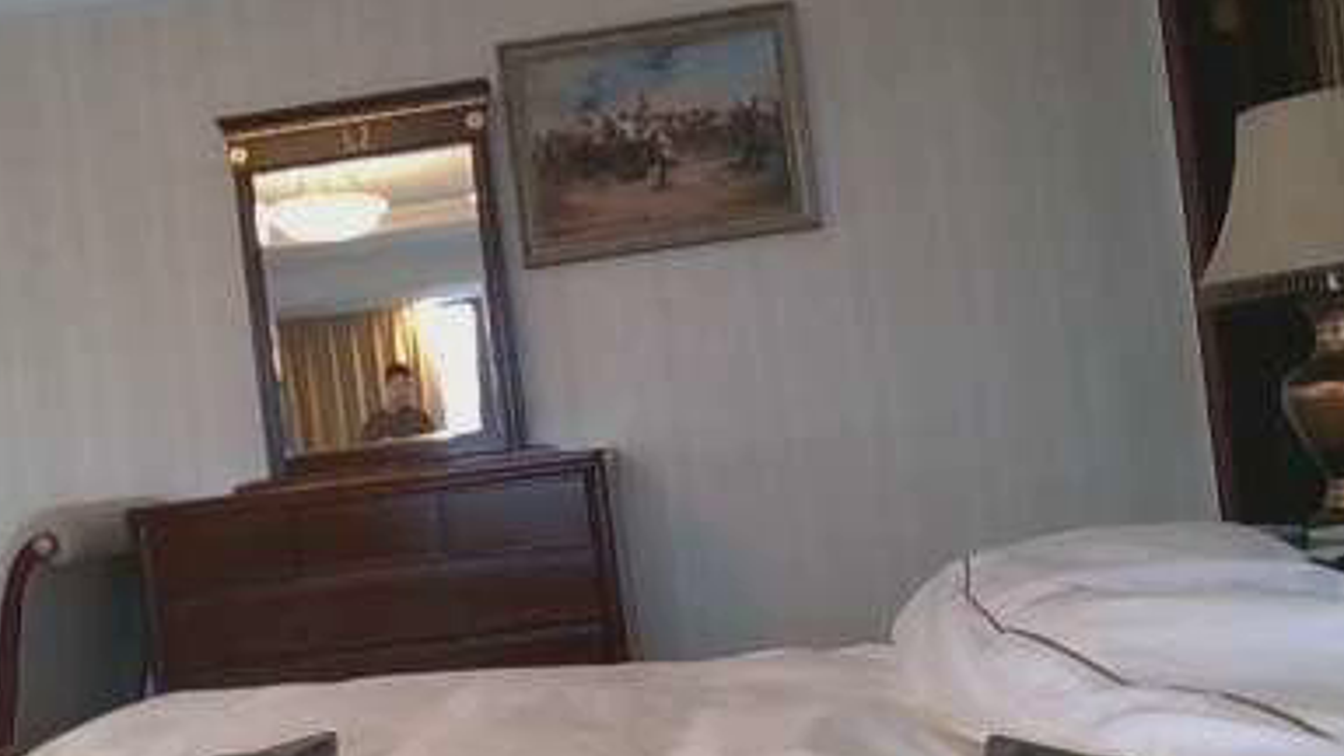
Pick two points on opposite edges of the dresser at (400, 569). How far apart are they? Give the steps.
Physical size ≈ 108.7 cm
Edges: (147, 593), (614, 550)
Apparent size = √((614 − 147)² + (593 − 550)²) = 469 px
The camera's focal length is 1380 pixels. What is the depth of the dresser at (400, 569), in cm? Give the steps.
Distance = focal length × physical size ÷ apparent size = 1380 × 108.7 ÷ 469 = 319.8 cm
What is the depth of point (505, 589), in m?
3.083
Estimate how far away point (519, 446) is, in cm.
348.0
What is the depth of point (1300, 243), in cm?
210.6
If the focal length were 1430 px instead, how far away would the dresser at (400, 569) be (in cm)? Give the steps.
Distance = focal length × physical size ÷ apparent size = 1430 × 108.7 ÷ 469 = 331.4 cm
